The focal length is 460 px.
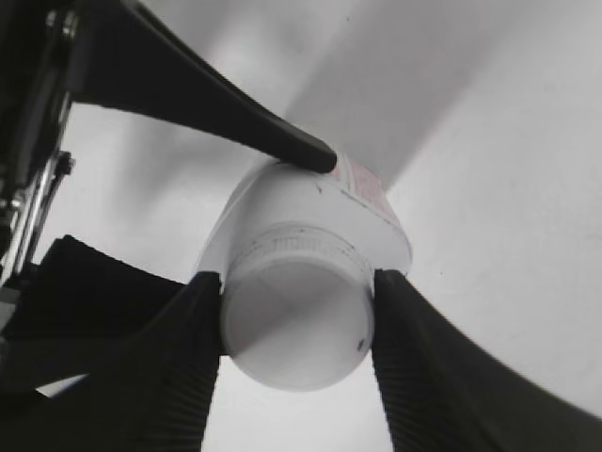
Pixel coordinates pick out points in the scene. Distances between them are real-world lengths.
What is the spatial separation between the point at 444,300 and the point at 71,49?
205mm

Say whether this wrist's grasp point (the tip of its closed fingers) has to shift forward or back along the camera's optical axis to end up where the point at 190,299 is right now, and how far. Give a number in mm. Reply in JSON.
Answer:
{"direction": "back", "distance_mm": 22}

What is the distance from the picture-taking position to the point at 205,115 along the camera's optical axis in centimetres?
11.4

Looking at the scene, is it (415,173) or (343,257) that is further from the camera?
(415,173)

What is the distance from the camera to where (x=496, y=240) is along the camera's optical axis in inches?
8.98

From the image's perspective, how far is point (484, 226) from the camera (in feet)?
0.743

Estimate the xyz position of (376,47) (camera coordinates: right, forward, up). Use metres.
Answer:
(0.032, 0.204, 0.071)

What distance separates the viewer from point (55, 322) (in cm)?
12.2

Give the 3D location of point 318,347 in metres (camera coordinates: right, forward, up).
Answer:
(0.004, 0.111, -0.033)

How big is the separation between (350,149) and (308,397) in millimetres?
145

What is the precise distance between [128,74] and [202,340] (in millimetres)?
59

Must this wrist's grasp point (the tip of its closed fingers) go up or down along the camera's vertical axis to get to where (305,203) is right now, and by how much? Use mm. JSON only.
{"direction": "up", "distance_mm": 27}

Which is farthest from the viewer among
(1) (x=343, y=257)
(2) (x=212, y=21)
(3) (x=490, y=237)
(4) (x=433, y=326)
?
(3) (x=490, y=237)

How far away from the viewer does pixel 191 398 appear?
89 mm

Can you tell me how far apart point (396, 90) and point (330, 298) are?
0.131m

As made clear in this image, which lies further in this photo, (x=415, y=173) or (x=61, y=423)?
(x=415, y=173)

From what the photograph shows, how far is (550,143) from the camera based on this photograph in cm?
21.2

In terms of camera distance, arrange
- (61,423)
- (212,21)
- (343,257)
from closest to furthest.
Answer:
(61,423), (343,257), (212,21)

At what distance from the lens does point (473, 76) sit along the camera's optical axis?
0.205 m

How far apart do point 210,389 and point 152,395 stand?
0.039 meters

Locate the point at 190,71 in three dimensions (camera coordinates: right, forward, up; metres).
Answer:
(-0.026, 0.108, 0.032)

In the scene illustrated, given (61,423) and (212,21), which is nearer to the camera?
(61,423)

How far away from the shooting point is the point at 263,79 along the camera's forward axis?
0.696 ft

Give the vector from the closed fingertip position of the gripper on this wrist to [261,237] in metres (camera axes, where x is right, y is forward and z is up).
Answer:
(-0.010, -0.003, 0.018)

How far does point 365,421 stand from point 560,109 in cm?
19.4

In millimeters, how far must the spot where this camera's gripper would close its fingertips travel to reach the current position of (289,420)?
180

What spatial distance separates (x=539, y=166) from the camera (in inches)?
8.47
